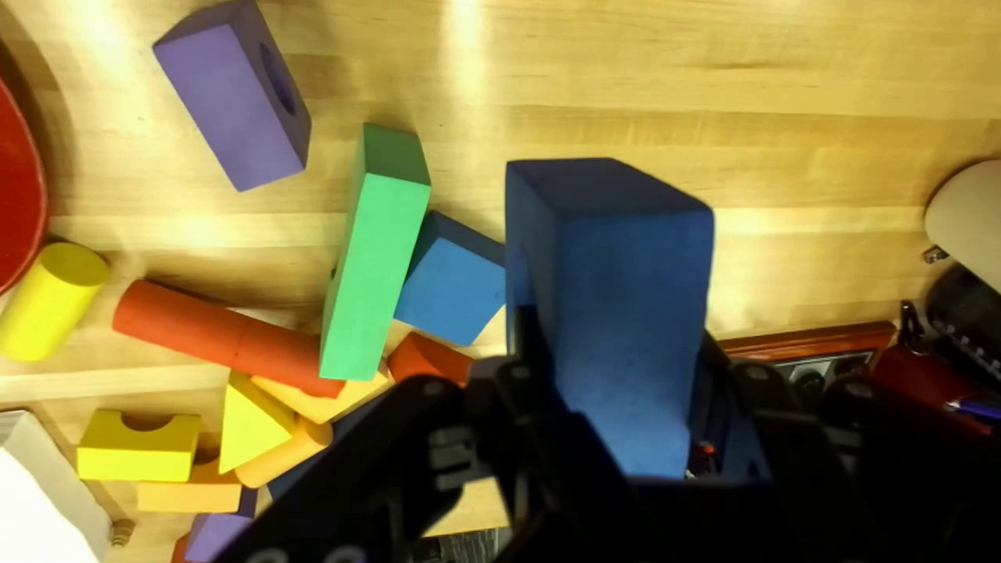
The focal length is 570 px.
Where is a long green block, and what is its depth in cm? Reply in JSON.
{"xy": [387, 209], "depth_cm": 31.6}
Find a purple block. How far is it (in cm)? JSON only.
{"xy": [217, 53], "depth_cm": 25.4}
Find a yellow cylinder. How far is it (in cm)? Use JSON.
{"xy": [64, 280], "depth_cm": 34.2}
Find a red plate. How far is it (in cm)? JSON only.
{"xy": [22, 177], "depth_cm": 31.8}
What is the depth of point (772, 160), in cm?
44.1
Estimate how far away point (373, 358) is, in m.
0.375
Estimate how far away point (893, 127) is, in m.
0.447
